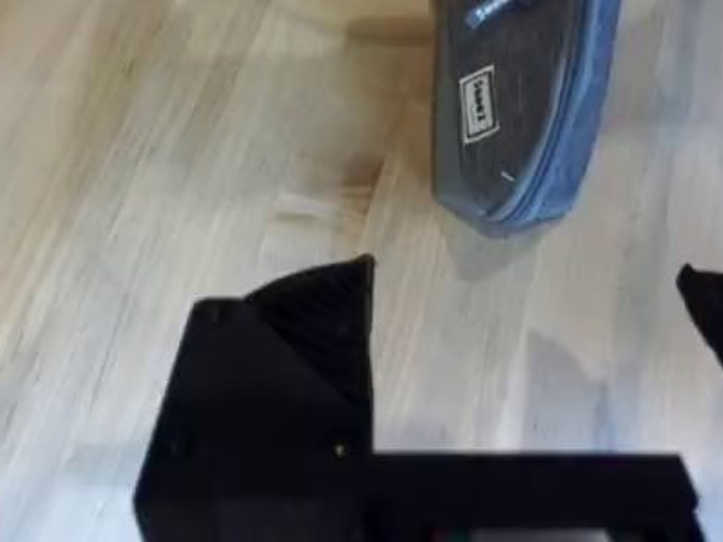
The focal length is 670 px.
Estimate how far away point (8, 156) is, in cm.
34.1
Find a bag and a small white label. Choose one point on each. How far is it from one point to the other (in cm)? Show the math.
Bag: at (524, 59), depth: about 30.5 cm
Small white label: at (476, 85), depth: about 33.5 cm
Gap across the image: about 1.8 cm
Depth gap = 33.5 - 30.5 = 3.0 cm
Straight-line distance = sqrt(gap across the image^2 + depth gap^2) = sqrt(1.8^2 + 3.0^2) = 3.5 cm
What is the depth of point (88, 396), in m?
0.309
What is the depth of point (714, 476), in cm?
32.4
